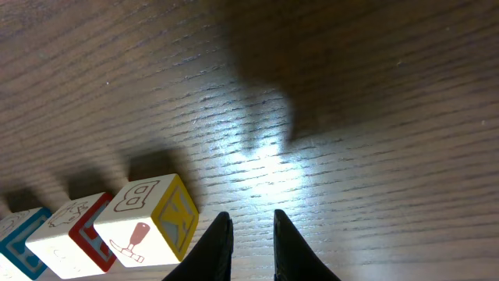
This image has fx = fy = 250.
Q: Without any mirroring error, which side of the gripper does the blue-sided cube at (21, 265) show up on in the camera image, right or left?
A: left
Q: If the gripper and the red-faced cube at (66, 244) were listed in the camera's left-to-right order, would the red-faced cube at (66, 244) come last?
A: no
